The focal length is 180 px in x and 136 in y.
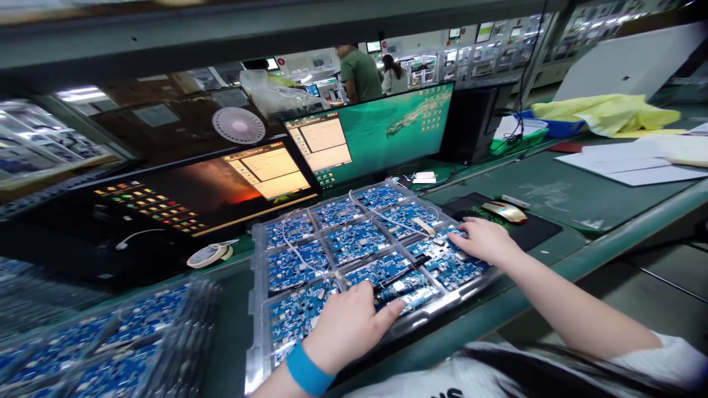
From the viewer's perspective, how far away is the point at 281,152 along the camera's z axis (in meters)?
0.468

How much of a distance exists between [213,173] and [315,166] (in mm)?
259

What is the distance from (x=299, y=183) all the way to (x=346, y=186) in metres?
0.205

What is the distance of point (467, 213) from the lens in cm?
53.6

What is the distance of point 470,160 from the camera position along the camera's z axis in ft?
2.586

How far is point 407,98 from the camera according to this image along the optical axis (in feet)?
1.653

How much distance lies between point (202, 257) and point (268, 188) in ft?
1.220

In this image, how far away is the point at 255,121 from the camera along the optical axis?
39.1cm

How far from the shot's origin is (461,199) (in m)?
0.620

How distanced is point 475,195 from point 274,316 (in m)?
0.709

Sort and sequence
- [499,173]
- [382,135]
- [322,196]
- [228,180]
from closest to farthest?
1. [228,180]
2. [382,135]
3. [322,196]
4. [499,173]

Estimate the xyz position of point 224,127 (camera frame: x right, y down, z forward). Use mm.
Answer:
(-298, -207, 383)

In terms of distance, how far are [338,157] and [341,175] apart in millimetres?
89

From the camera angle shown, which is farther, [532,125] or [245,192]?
[532,125]

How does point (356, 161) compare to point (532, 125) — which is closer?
point (356, 161)

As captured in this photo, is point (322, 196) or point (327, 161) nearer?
point (327, 161)

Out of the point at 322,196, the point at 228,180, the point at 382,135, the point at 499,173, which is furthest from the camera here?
the point at 499,173

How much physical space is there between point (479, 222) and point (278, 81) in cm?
183.0

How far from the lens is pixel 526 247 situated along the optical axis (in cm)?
43.9

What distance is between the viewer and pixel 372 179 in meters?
0.752

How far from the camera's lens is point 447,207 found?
1.933 ft

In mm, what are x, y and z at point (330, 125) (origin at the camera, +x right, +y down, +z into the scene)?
(-83, -263, 475)

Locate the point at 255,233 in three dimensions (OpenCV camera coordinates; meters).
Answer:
(-0.297, 0.128, 0.494)
